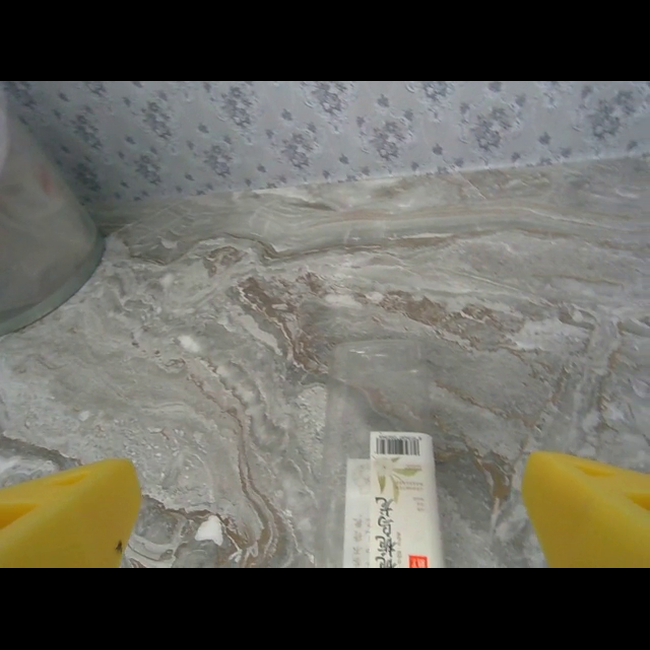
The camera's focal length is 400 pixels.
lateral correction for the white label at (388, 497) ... right
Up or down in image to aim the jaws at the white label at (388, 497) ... down
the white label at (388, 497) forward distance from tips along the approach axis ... 9 cm
